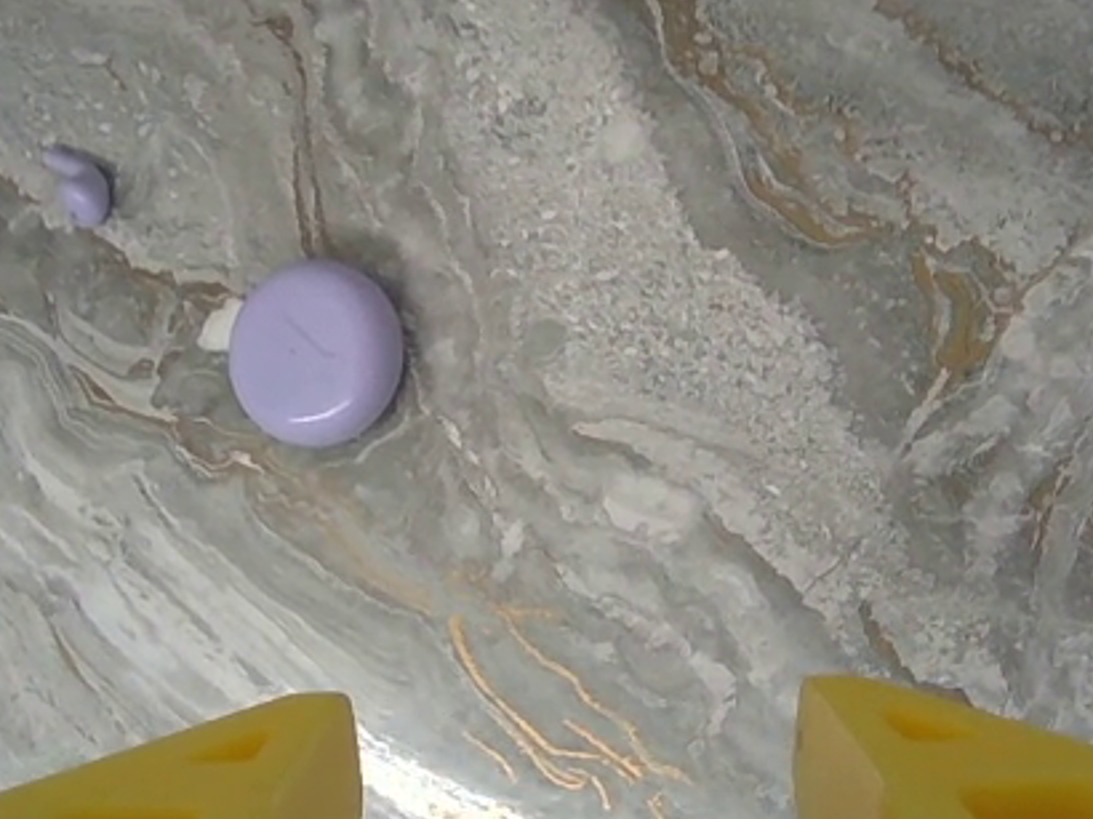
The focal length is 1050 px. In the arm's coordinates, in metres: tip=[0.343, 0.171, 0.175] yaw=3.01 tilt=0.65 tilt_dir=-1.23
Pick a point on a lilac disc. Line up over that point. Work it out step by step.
Lilac disc: pixel (313, 342)
Going straight down, the gripper lands at: (800, 568)
Error right in the image ≈ -0.119 m
Error up in the image ≈ 0.058 m
Image right, in the arm's axes = (cos(yaw), sin(yaw)) = (cos(3.01), sin(3.01)) = (-0.991, 0.131)
Image up, in the arm's axes = (-sin(yaw), cos(yaw)) = (-0.131, -0.991)
Move = error right · image right + error up · image up = -0.119 · (-0.991, 0.131) + 0.058 · (-0.131, -0.991) = (0.110, -0.073) m
Goal = tip + move = (0.343, 0.171) + (0.110, -0.073) = (0.453, 0.098) m
Length of the move = √(0.110² + (-0.073)²) = 0.132 m
Lined up before the move (within 0.02 m)? 0.132 ≥ 0.02, so no
